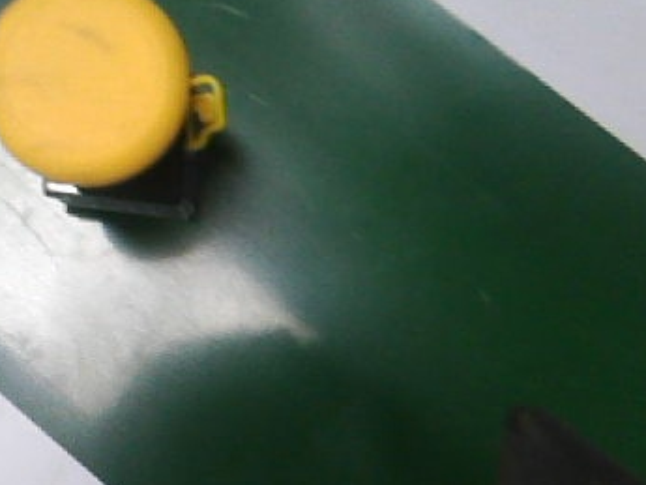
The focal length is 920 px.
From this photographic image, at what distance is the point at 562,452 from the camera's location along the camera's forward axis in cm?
10.4

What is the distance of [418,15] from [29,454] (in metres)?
0.18

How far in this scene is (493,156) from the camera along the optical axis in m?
0.24

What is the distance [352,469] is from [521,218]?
7.4 centimetres

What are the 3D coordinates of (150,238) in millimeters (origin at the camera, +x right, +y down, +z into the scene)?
(-43, -1, 228)

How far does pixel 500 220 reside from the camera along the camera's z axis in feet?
0.77

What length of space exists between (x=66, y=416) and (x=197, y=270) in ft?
0.16

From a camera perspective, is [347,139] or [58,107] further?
[347,139]

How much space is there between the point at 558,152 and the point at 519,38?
0.09 meters

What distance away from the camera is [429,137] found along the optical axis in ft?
0.77

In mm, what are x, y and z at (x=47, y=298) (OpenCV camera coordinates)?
(-68, 14, 224)

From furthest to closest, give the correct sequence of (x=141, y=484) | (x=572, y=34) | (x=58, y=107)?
(x=572, y=34)
(x=141, y=484)
(x=58, y=107)

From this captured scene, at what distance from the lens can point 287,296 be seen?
0.751ft

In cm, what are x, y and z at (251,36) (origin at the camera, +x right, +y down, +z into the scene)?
(-1.8, -5.3, 23.6)

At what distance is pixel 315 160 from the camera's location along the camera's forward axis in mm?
234

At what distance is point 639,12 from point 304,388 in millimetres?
180

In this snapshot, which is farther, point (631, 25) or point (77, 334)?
point (631, 25)

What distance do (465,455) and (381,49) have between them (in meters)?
0.10

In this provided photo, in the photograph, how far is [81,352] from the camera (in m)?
0.22

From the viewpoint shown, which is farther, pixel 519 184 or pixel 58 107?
pixel 519 184

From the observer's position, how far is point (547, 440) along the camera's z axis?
0.11m

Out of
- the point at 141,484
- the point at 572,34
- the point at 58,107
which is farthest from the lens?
the point at 572,34

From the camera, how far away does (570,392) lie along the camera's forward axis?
23.2cm
